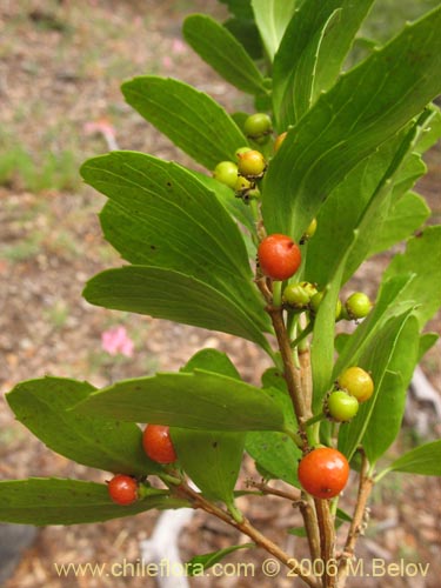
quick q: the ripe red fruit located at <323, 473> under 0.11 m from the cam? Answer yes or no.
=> No.
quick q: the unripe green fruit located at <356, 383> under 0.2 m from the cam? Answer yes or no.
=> Yes.
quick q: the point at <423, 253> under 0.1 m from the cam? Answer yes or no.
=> No.
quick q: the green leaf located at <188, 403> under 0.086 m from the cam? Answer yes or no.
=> No.
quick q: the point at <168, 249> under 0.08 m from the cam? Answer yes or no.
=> No.
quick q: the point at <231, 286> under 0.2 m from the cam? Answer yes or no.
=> Yes.
